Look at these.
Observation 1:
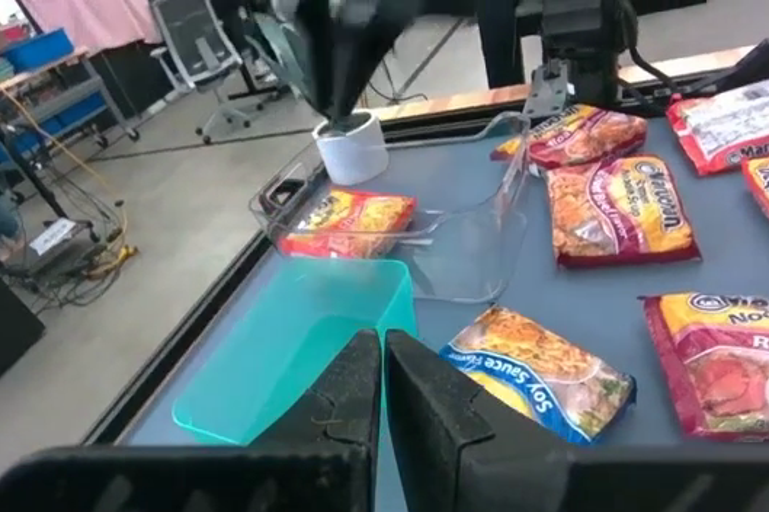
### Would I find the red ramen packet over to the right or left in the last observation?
Right

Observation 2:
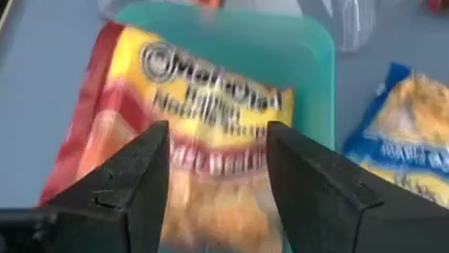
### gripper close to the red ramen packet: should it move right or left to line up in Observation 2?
Left

